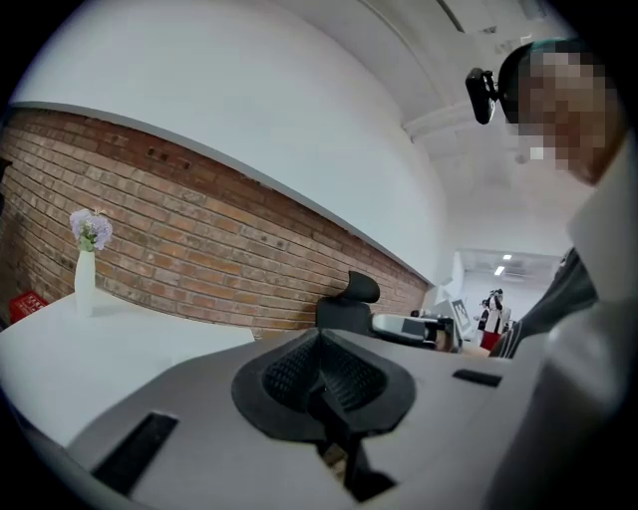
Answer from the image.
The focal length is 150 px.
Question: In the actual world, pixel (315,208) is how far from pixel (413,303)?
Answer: 199.7 centimetres

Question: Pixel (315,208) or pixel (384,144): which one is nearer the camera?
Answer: Pixel (315,208) sits closer.

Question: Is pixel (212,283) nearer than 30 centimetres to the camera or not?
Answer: No.

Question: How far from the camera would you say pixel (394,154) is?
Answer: It's 109.4 centimetres away.

